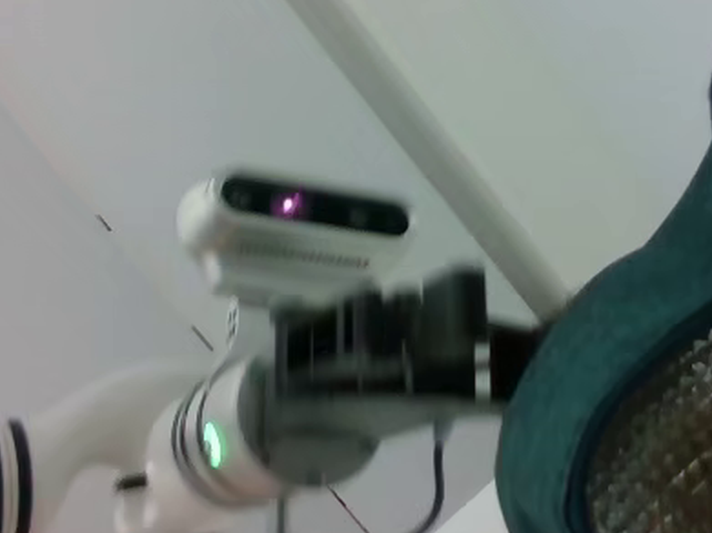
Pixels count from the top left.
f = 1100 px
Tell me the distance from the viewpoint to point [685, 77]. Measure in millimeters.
777
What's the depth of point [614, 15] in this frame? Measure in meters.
0.797
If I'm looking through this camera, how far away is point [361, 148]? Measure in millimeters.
1294
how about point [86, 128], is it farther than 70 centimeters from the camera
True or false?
True
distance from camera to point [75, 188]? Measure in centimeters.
133.5
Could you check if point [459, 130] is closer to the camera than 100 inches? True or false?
True
